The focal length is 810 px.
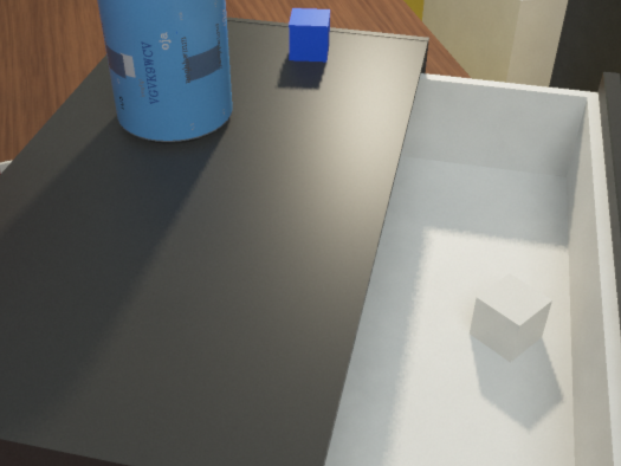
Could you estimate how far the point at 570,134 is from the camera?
24.35 inches

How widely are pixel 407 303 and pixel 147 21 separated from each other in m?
0.240

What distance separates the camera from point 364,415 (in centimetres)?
46.2

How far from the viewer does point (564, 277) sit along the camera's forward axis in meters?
0.553

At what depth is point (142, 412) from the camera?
1.125 feet

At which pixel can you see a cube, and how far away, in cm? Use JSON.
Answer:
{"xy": [309, 34], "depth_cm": 57.3}

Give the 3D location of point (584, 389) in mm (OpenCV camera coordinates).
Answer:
(150, 86, 441)

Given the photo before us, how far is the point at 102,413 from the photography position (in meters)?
0.342

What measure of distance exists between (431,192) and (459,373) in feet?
0.597

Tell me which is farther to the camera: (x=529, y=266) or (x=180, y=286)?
(x=529, y=266)

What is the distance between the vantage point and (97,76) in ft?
1.861

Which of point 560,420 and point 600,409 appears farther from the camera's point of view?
point 560,420

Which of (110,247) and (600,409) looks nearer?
(600,409)

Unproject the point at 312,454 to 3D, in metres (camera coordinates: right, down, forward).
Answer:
(0.001, 0.090, 0.327)

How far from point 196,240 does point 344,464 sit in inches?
5.71

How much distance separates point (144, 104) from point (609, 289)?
28.5 centimetres

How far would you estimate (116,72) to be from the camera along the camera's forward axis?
0.480 meters

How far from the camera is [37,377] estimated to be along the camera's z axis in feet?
1.172
